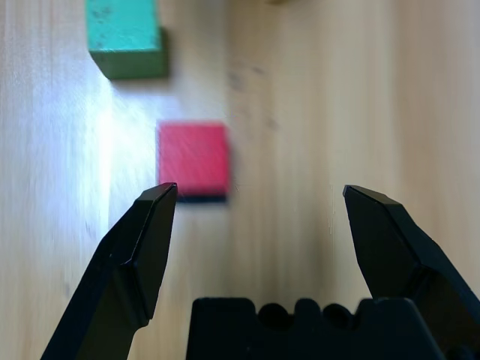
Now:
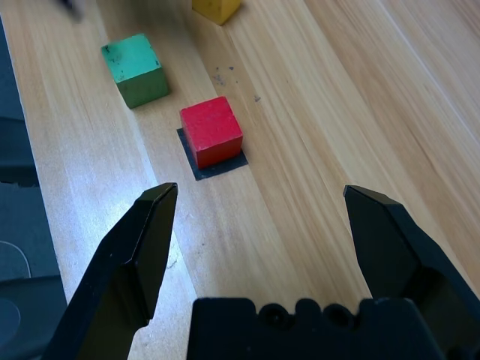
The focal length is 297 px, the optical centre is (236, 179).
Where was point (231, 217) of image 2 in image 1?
[180, 264]
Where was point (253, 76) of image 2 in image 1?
[281, 94]
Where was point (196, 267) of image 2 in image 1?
hidden
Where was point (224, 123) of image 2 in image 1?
[209, 162]
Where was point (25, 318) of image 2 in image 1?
out of view
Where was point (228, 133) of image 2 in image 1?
[209, 177]
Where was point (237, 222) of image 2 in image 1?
[184, 273]
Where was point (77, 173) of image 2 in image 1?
[13, 143]
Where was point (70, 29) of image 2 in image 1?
out of view
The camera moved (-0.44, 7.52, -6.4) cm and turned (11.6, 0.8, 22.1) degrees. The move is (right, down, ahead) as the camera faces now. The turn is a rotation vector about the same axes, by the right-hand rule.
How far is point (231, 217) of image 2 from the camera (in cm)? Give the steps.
Same point in image 1: (180, 264)
Lens distortion: small
Corrected for the turn = (180, 264) rotated by (-11.6, -0.8, -22.1) degrees = (222, 351)
Disparity in y = 351 - 217 = 134 px
Pixels from centre = 351 - 179 = 172 px
Depth = (focal length × move down - pixels from centre × move ahead) / disparity = (297 × 7.52 - 172 × (-6.4)) / 134 = (2233.44 - (-1100.8)) / 134 = 3334.24 / 134 = 24.9 cm
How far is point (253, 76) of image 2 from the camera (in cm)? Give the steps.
Same point in image 1: (281, 94)
Lens distortion: small
Corrected for the turn = (281, 94) rotated by (-11.6, -0.8, -22.1) degrees = (253, 146)
Disparity in y = 146 - 76 = 70 px
Pixels from centre = 146 - 179 = -33 px
Depth = (focal length × move down - pixels from centre × move ahead) / disparity = (297 × 7.52 - (-33) × (-6.4)) / 70 = (2233.44 - 211.2) / 70 = 2022.24 / 70 = 28.9 cm
